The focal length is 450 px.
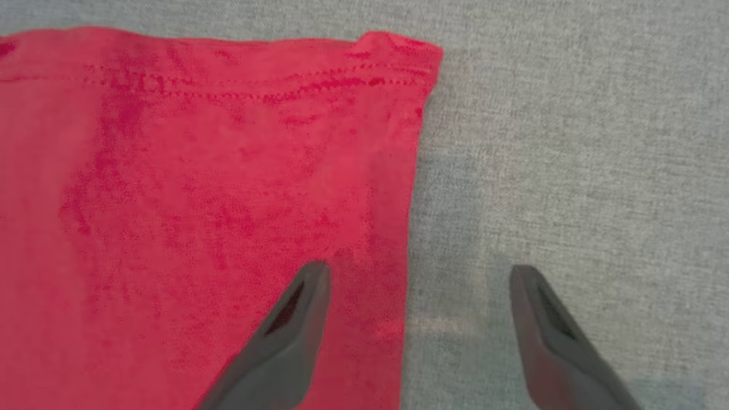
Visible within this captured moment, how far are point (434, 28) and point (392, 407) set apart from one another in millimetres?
130

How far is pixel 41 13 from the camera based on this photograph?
0.569 feet

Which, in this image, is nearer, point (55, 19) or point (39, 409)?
point (39, 409)

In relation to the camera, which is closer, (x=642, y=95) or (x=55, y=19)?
(x=642, y=95)

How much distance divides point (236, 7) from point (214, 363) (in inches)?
4.80

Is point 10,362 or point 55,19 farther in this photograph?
point 55,19

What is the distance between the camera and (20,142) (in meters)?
0.156

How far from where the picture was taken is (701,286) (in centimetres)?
13.7

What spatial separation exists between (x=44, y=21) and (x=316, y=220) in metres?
0.126

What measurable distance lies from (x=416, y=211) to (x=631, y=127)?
78 mm

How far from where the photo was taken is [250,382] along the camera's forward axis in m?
0.070

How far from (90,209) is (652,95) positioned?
0.624 feet

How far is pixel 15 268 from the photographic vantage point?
0.152 metres

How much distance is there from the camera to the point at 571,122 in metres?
0.148

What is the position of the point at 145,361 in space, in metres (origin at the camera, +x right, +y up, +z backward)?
(-0.069, -0.050, -0.145)

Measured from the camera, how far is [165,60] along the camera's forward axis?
0.155 meters

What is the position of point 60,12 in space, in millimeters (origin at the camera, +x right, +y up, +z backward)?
(-110, 70, -173)

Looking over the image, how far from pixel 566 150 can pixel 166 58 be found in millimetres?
136

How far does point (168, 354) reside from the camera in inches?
5.69

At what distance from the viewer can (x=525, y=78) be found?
0.498 ft

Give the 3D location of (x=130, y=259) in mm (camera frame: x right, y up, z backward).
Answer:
(-75, -18, -149)
